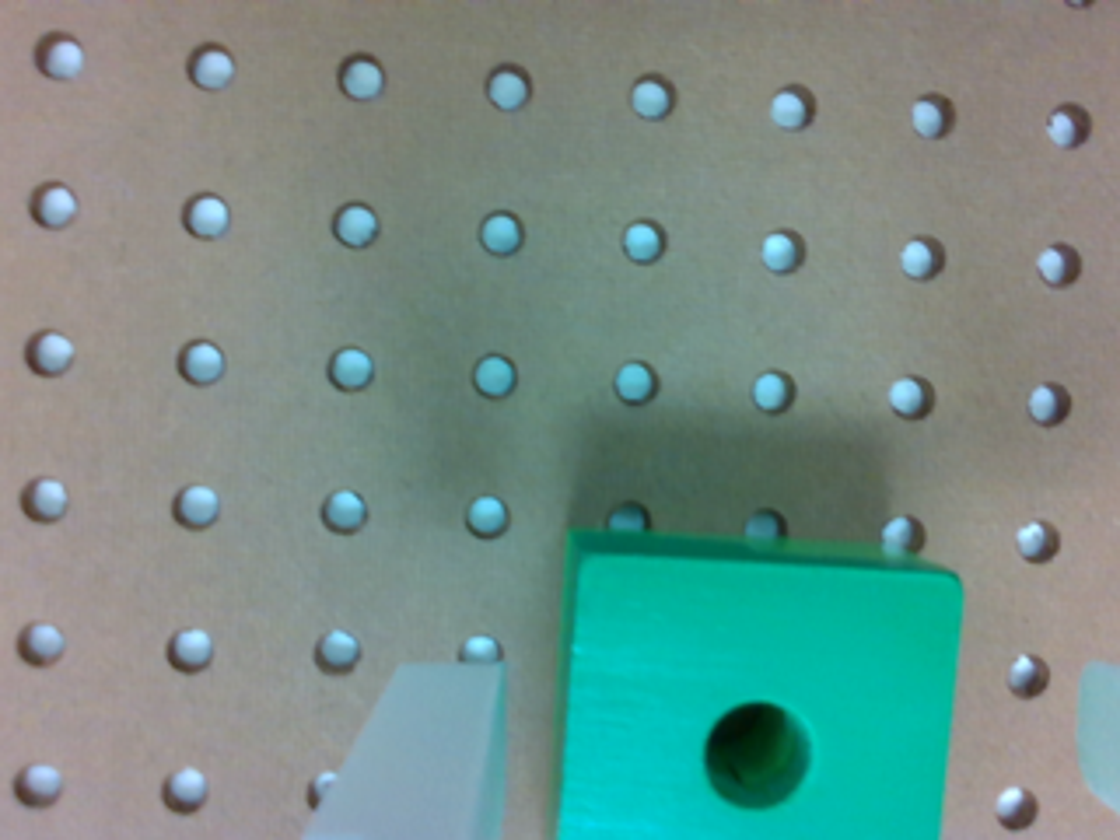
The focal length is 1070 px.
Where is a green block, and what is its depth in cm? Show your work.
Location: (757, 691)
Opposite edges: (562, 684), (950, 701)
Apparent span = √((950 - 562)² + (701 - 684)²) = 388 px
Physical span ≈ 6.0 cm
Distance = focal length · physical span / apparent span = 1070 · 6.0 / 388 = 16.5 cm
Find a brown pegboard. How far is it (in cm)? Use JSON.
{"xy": [127, 131], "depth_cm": 18.5}
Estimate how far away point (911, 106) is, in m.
0.194
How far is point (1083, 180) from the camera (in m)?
0.197
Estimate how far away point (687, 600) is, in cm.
16.3
